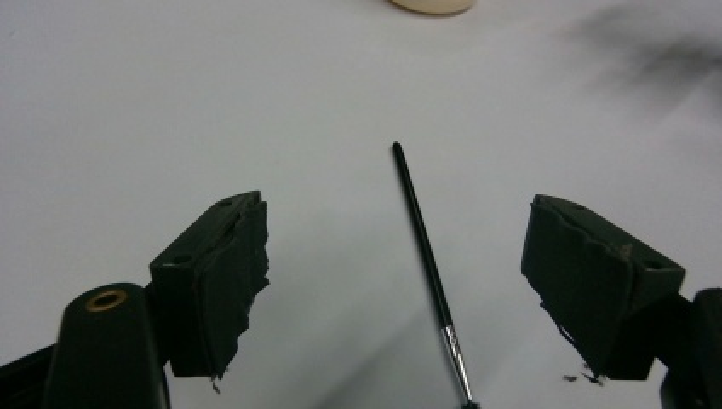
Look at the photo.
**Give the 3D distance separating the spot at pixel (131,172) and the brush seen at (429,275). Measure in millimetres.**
Approximately 170 millimetres.

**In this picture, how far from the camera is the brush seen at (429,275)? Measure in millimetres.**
Approximately 183 millimetres.

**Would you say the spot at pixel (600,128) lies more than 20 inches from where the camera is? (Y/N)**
N.

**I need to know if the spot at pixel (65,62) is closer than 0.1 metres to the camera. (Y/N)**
N.

